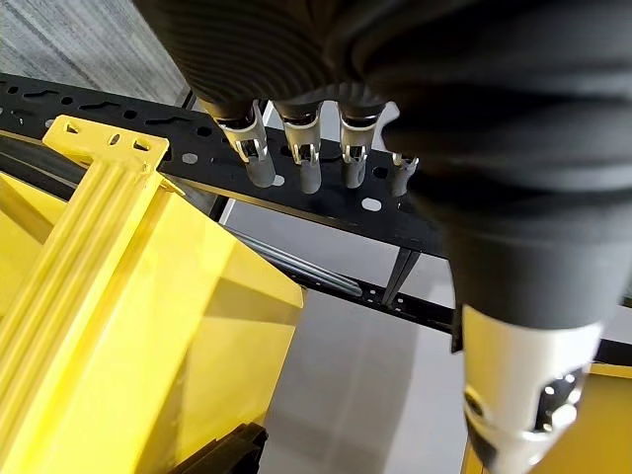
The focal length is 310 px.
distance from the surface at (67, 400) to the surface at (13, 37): 86.4 cm.
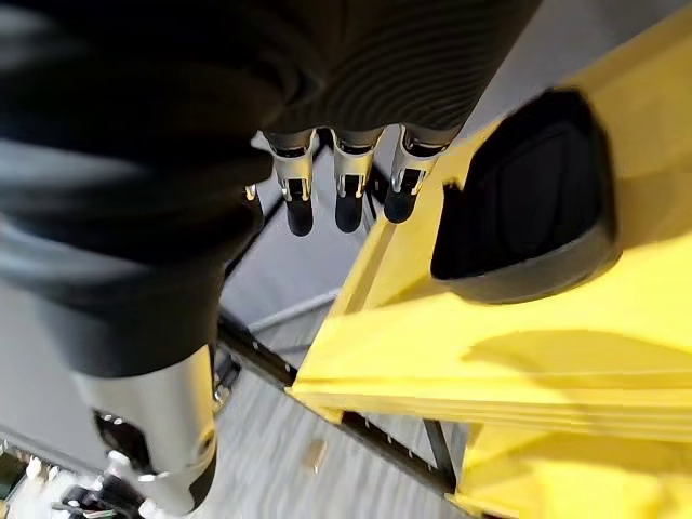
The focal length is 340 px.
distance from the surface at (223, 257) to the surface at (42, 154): 2.8 cm.
